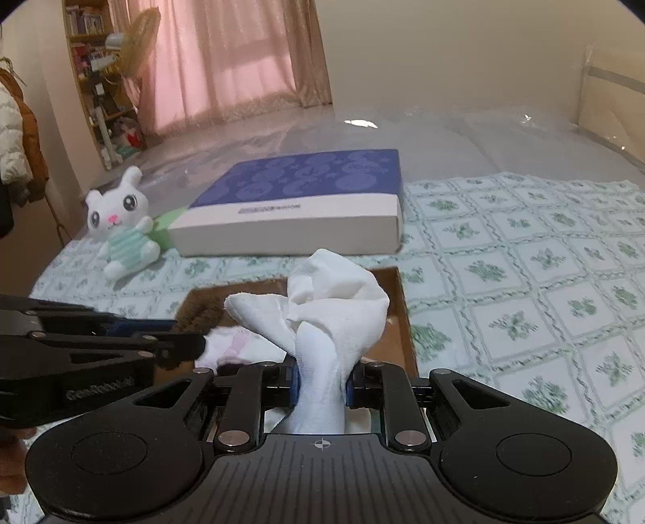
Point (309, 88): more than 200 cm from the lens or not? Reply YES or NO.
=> NO
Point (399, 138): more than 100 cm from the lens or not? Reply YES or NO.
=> NO
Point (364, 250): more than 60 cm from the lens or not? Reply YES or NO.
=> NO
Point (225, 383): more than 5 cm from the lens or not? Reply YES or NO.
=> YES
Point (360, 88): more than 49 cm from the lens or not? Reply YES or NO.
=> YES
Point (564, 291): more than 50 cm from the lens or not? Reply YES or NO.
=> NO
